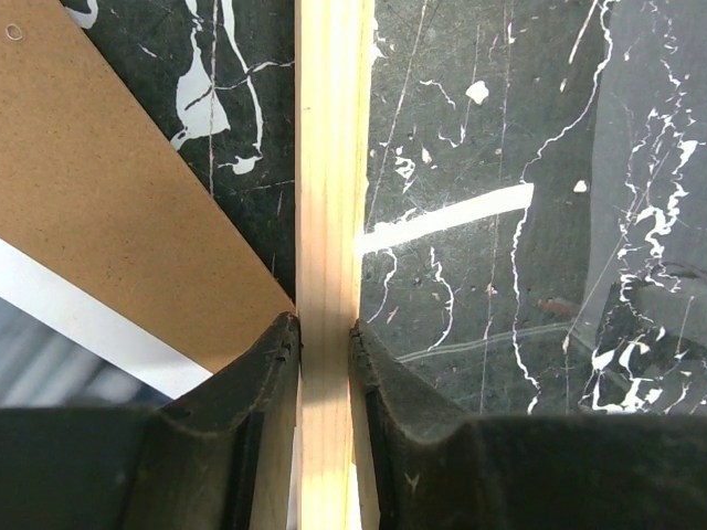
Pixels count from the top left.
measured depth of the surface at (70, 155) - 125 mm.
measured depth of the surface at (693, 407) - 209 mm.
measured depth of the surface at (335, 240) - 128 mm.
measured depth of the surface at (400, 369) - 101 mm.
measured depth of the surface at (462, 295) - 168 mm.
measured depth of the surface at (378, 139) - 142 mm.
